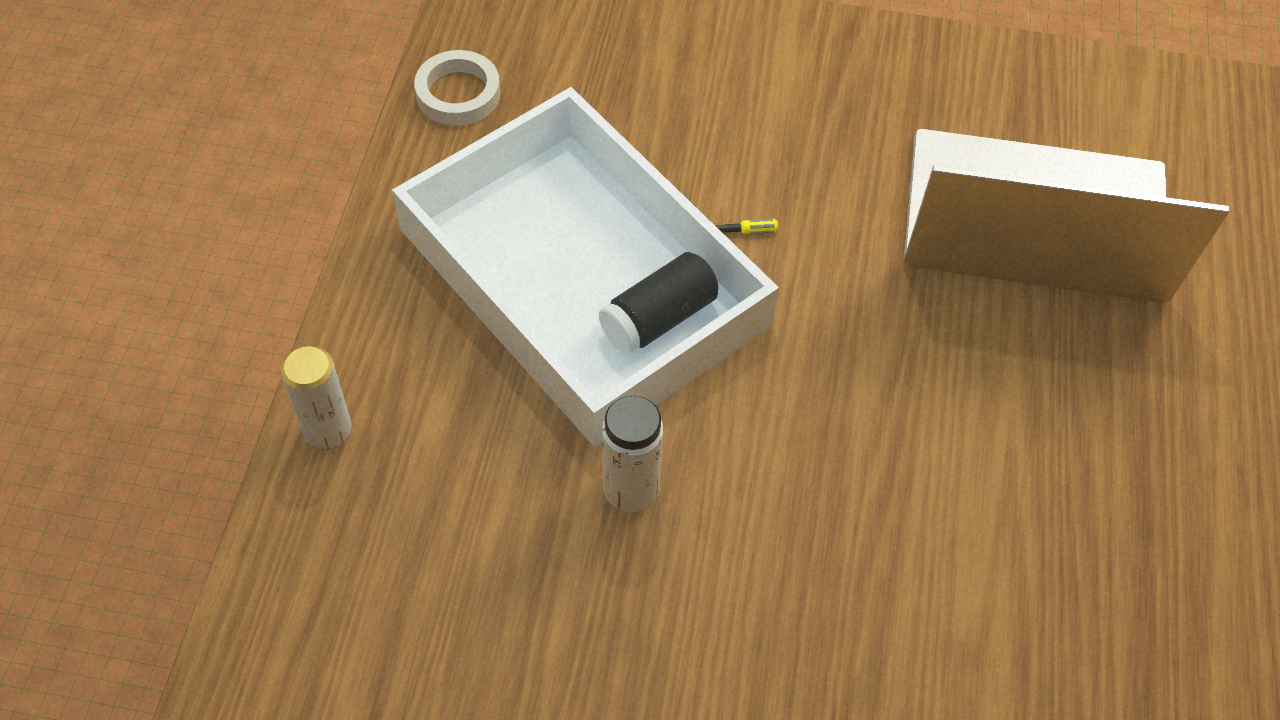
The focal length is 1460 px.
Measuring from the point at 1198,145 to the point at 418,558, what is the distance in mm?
1098

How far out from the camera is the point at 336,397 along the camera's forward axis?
152.0cm

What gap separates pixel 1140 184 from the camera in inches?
70.45

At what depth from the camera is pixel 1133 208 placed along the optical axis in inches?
61.11

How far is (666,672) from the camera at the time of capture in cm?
145.7

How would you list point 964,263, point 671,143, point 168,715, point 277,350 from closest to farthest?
1. point 168,715
2. point 964,263
3. point 671,143
4. point 277,350

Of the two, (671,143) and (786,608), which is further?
(671,143)

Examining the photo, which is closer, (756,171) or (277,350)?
(756,171)

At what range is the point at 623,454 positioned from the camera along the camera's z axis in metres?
1.441

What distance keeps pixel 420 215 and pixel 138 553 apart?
1096mm

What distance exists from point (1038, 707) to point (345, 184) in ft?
6.126

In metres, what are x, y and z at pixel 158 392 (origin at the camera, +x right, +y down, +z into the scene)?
(-0.864, 0.058, 2.617)

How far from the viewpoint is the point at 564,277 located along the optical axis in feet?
5.614

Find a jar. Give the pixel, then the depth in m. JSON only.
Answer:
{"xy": [659, 302], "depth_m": 1.620}

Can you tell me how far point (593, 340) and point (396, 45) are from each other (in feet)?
5.325

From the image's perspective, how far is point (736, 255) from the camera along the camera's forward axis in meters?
1.643

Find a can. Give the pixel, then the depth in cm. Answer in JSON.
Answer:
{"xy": [316, 397], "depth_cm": 149.2}

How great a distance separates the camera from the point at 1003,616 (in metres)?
1.495

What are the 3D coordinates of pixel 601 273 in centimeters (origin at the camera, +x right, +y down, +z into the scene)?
(-4.5, -10.2, 171.5)
